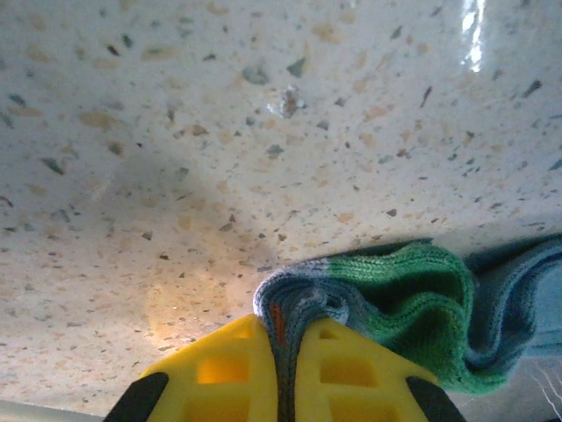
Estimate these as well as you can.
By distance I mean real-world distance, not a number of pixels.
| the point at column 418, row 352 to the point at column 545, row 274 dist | 48 millimeters |
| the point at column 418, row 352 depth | 107 millimeters |
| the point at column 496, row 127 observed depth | 67 millimeters |
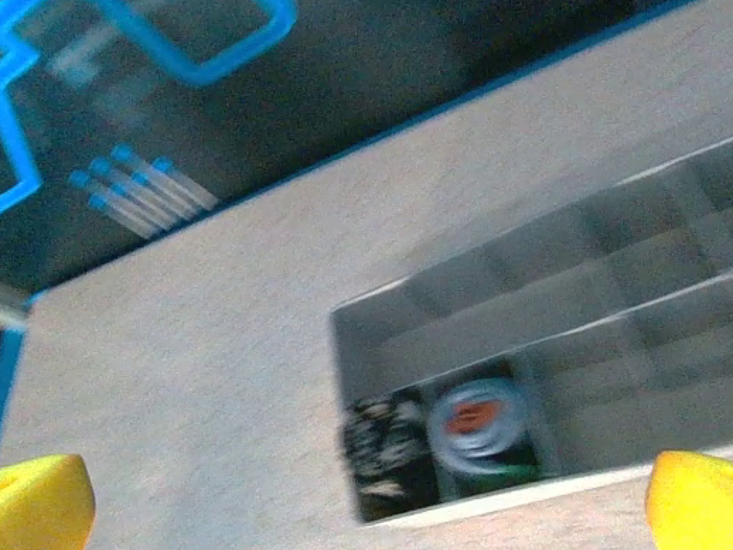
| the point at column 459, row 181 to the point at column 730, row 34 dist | 234 millimeters |
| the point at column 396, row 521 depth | 330 millimeters |
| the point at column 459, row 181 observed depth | 504 millimeters |
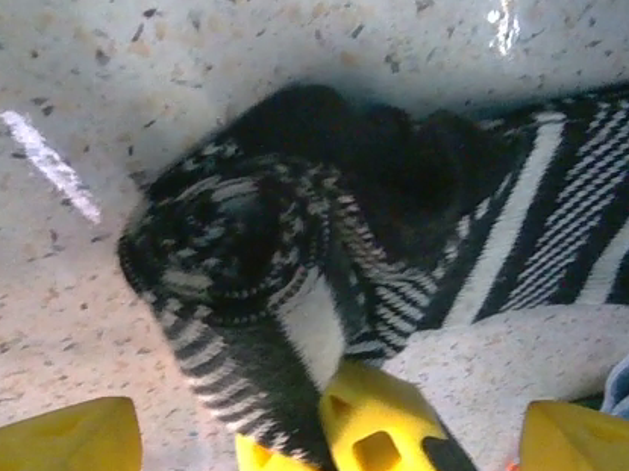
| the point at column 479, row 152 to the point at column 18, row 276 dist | 103 millimeters |
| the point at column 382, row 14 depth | 111 millimeters |
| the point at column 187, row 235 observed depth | 105 millimeters |
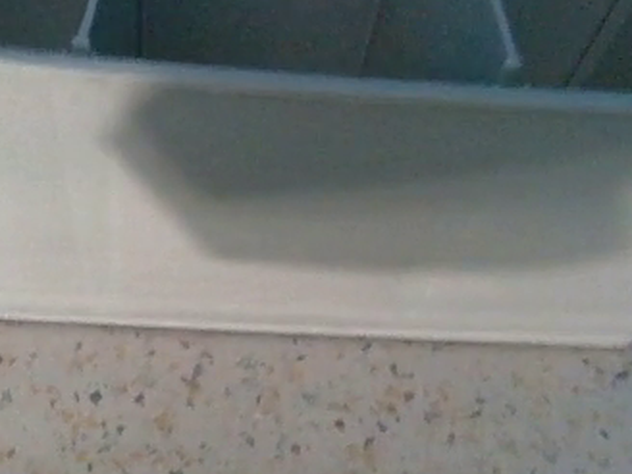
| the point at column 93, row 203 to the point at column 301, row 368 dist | 63 millimeters |
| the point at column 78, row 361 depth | 153 millimeters |
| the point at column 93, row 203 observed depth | 120 millimeters |
